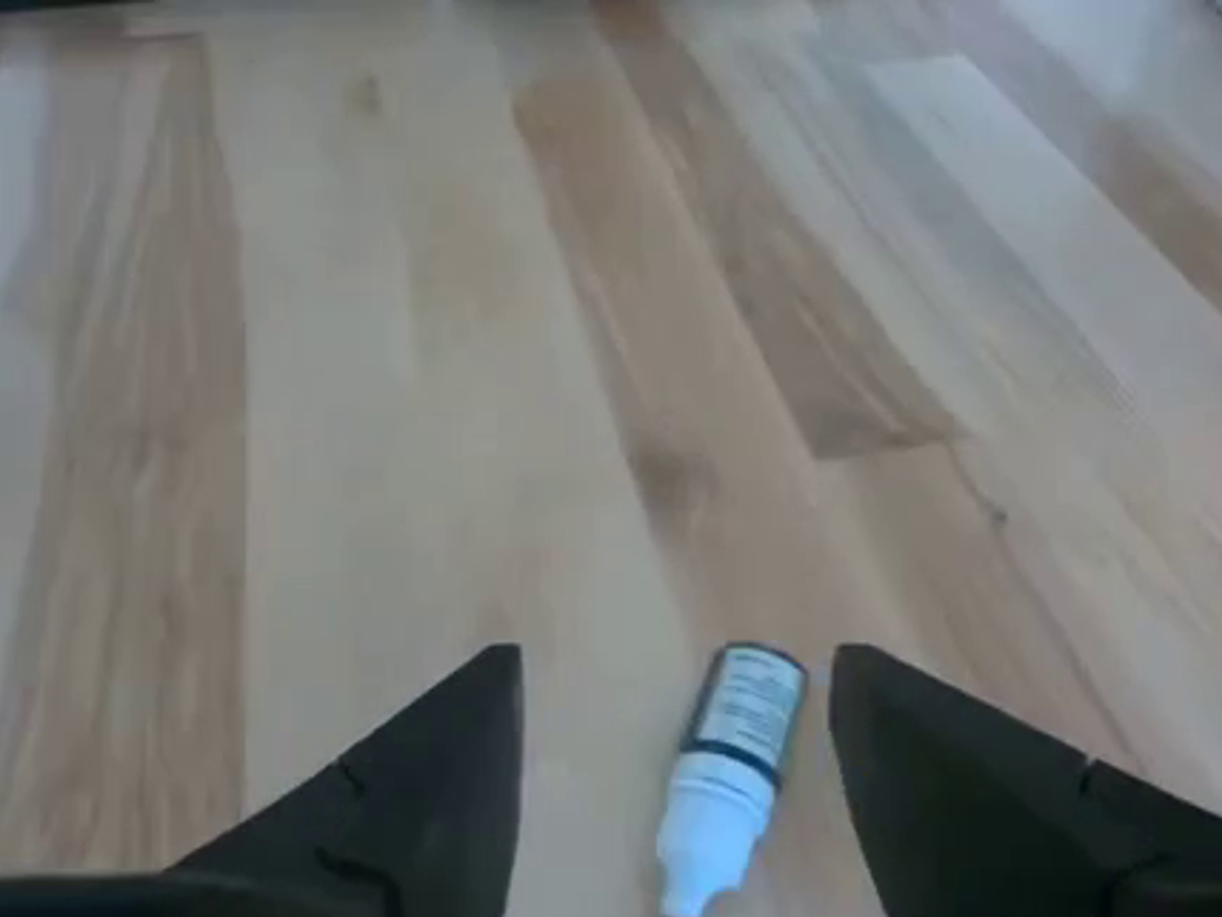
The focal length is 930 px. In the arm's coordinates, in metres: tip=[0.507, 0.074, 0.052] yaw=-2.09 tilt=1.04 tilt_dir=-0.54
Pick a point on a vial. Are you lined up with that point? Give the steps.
Vial: pixel (732, 755)
Where the gripper would land if lowered vertically: (639, 867)
Error right in the picture ~ 0.015 m
Error up in the picture ~ 0.013 m
Picture right, in the arm's axes = (cos(yaw), sin(yaw)) = (cos(-2.09), sin(-2.09)) = (-0.496, -0.868)
Picture up, in the arm's axes = (-sin(yaw), cos(yaw)) = (0.868, -0.496)
Move = error right * picture right + error up * picture up = 0.015 * (-0.496, -0.868) + 0.013 * (0.868, -0.496) = (0.004, -0.019) m
Goal = tip + move = (0.507, 0.074) + (0.004, -0.019) = (0.511, 0.055) m
Distance to move = sqrt(0.004**2 + (-0.019)**2) = 0.019 m
Lined up (within 0.02 m)? 0.019 < 0.02, so yes
